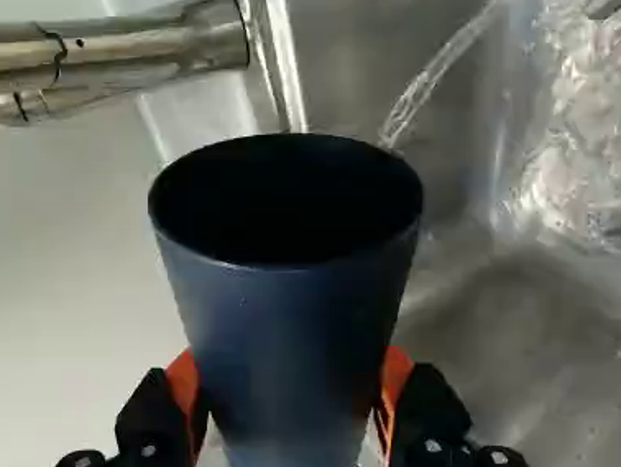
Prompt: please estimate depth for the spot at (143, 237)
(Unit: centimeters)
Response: 44.2

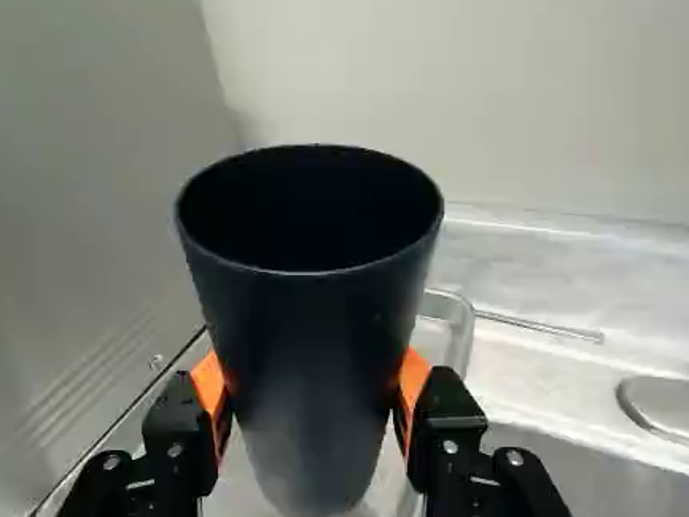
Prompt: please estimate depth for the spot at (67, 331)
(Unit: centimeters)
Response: 23.6

